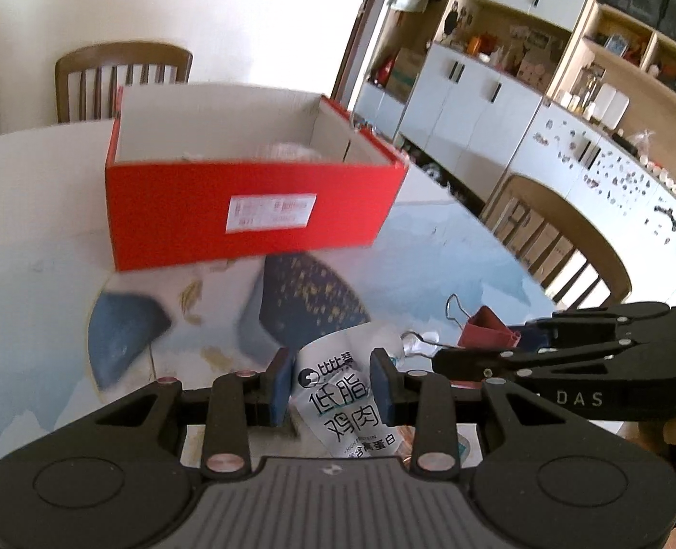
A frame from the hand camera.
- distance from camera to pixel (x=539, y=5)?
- Pixel (x=539, y=5) sits about 142.2 centimeters away.
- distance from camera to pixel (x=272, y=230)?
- Pixel (x=272, y=230) sits about 32.7 centimeters away.
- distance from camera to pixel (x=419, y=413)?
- Pixel (x=419, y=413) sits about 8.0 centimeters away.
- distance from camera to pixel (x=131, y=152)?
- Pixel (x=131, y=152) sits about 38.1 centimeters away.
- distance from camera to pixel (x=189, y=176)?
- Pixel (x=189, y=176) sits about 24.0 centimeters away.
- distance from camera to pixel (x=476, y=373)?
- Pixel (x=476, y=373) sits about 17.0 centimeters away.
